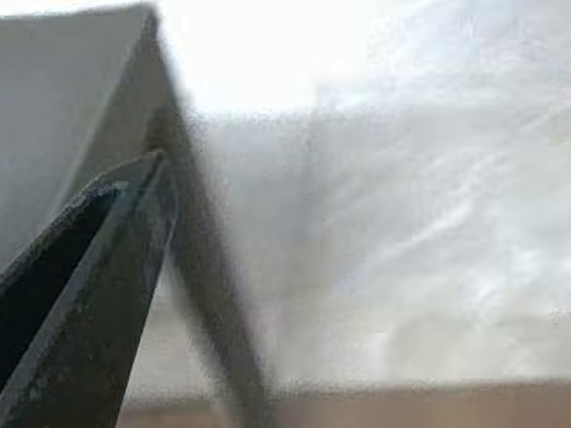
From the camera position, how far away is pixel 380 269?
1120mm

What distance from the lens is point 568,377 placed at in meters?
0.952

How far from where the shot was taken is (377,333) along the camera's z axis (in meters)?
1.045

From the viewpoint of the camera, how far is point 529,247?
110.2cm

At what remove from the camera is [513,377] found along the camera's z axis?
96.6 centimetres

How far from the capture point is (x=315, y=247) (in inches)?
46.07

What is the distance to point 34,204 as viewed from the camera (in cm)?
40.7
